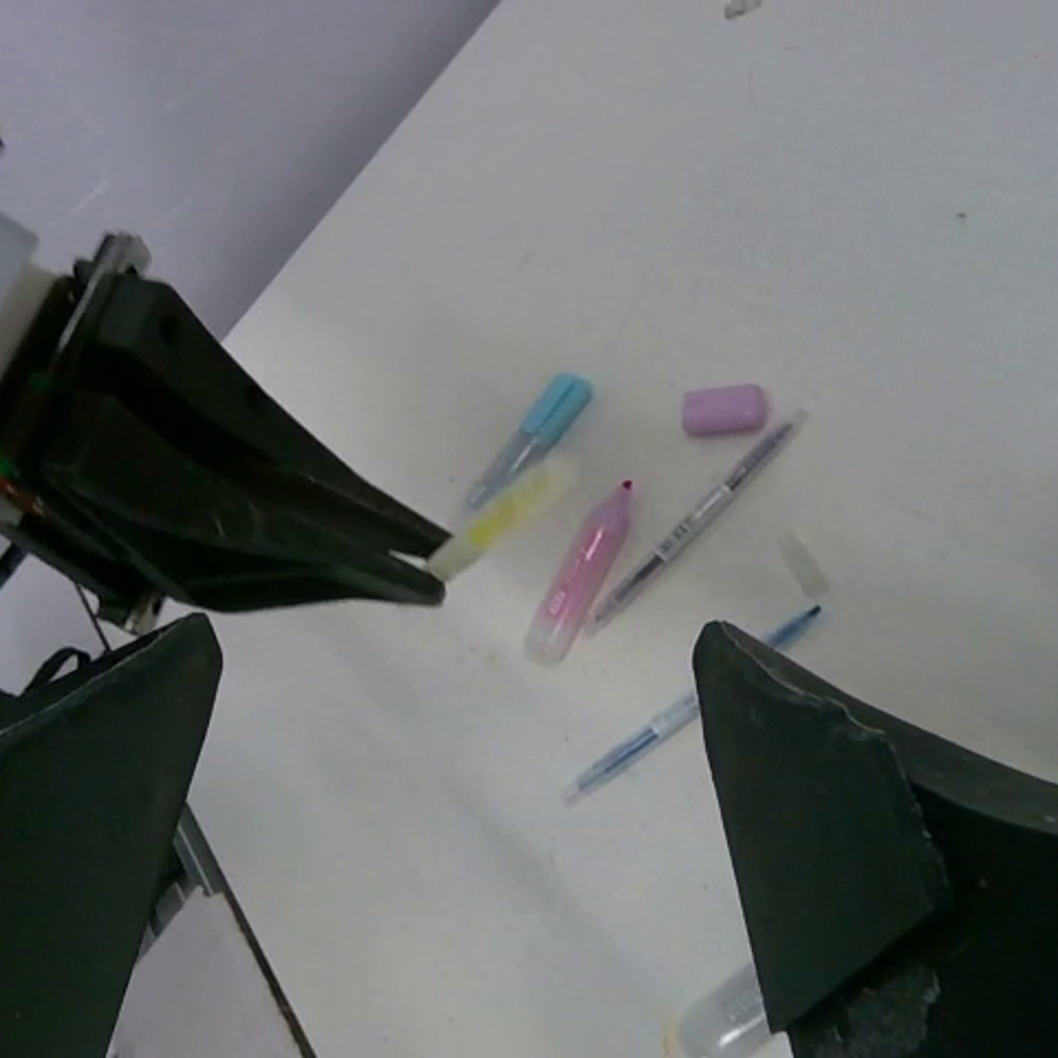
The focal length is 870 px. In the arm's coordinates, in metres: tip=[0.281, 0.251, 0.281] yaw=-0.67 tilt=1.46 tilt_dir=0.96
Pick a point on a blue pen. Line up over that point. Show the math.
Blue pen: at (567, 395)
Going straight down, the gripper lands at: (814, 886)
Gap right in the picture ≈ -0.084 m
Gap up in the picture ≈ 0.274 m
Picture right, in the arm's axes = (cos(yaw), sin(yaw)) = (cos(-0.67), sin(-0.67)) = (0.784, -0.621)
Picture up, in the arm's axes = (-sin(yaw), cos(yaw)) = (0.621, 0.784)
Move = gap right × picture right + gap up × picture up = -0.084 × (0.784, -0.621) + 0.274 × (0.621, 0.784) = (0.104, 0.267) m
Target = tip + move = (0.281, 0.251) + (0.104, 0.267) = (0.385, 0.518) m
Length of the move = √(0.104² + 0.267²) = 0.287 m
Lined up before moving (within 0.02 m)? 0.287 ≥ 0.02, so no
